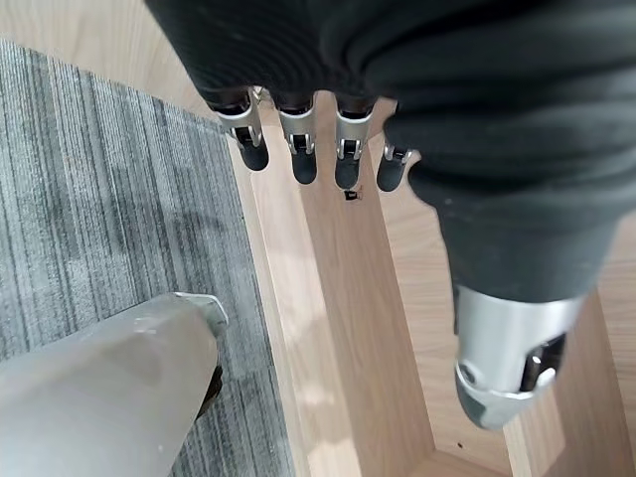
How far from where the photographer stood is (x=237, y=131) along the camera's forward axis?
14.8cm

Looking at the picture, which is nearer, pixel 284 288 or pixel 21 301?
pixel 21 301

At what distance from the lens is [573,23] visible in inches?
1.49

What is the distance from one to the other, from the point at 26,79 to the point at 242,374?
56.0cm

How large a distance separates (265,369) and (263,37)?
596mm

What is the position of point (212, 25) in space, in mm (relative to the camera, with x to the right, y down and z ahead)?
(-23, -46, 62)

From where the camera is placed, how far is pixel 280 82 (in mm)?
80

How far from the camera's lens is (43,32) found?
1.312 ft

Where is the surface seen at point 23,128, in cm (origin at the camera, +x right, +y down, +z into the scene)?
(-42.6, -17.7, 43.5)

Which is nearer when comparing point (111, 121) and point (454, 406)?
point (111, 121)

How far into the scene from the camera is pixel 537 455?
0.833 feet

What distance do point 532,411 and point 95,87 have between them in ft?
2.317

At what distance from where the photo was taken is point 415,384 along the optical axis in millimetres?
707

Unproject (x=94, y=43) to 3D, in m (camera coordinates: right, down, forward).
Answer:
(-0.309, -0.283, 0.415)

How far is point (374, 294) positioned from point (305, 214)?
230mm

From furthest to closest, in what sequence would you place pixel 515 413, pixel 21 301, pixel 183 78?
pixel 183 78 > pixel 21 301 > pixel 515 413

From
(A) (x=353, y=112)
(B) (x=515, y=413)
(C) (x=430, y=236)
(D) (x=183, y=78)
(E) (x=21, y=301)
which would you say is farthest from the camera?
(C) (x=430, y=236)

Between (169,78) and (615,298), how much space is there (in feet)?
2.323

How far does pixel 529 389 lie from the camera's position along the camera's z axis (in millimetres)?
77

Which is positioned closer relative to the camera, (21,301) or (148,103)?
(21,301)

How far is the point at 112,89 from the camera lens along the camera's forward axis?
1.670 feet

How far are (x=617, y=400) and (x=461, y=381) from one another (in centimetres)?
45.3

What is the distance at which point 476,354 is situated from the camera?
0.257 ft
